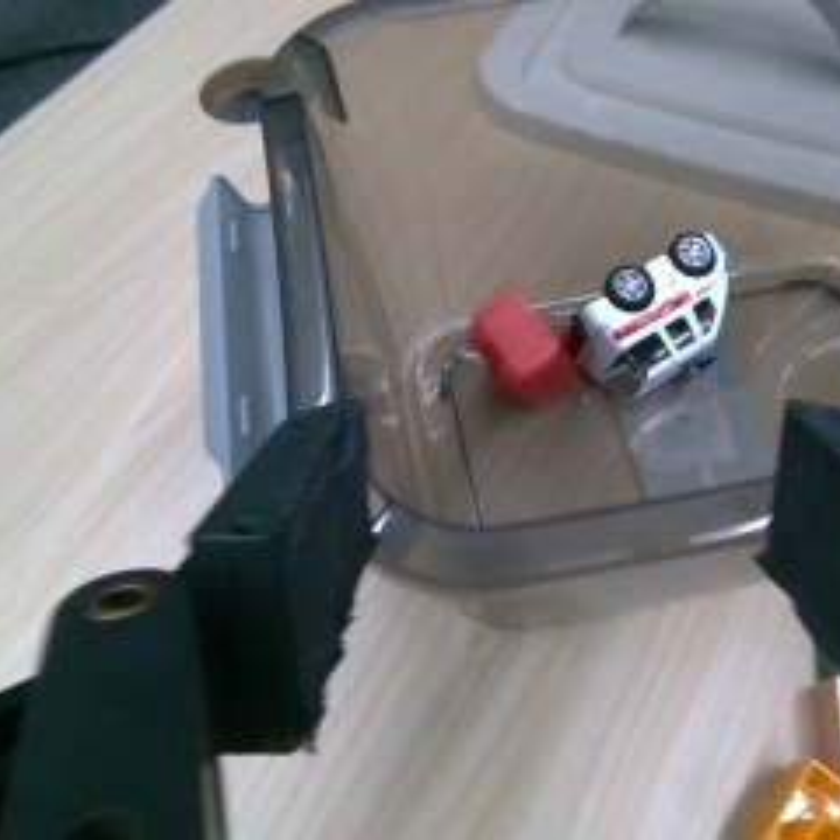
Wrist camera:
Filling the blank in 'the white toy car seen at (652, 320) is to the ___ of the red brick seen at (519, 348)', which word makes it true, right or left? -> right
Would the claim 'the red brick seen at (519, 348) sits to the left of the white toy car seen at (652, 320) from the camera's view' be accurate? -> yes
